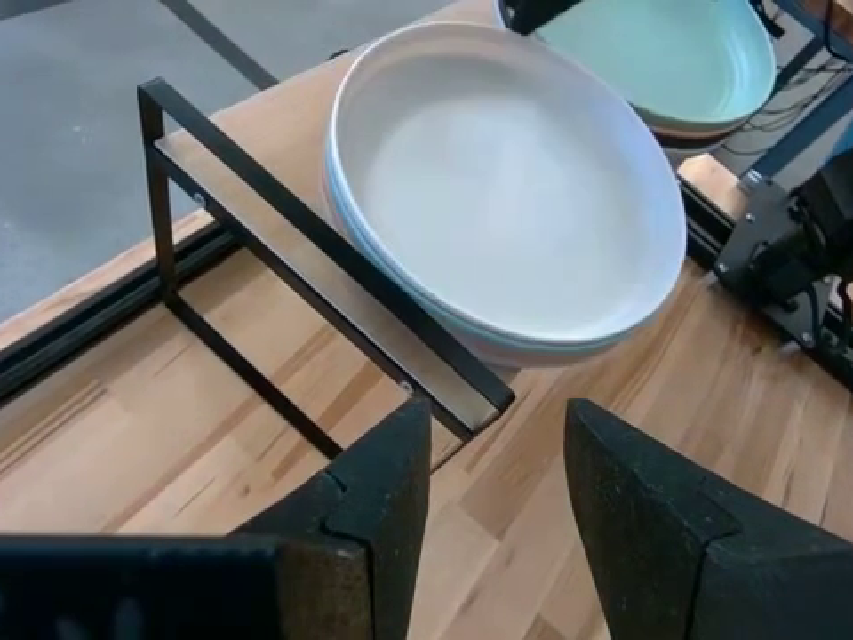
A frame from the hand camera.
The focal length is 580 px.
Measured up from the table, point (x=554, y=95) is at 19 centimetres.
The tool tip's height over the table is 28 centimetres.
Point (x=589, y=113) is 19 centimetres above the table.
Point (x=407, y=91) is 19 centimetres above the table.
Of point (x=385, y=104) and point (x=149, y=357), point (x=149, y=357) is lower.
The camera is 37 centimetres above the table.
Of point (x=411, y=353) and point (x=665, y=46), point (x=665, y=46) is higher.
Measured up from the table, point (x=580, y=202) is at 18 centimetres.
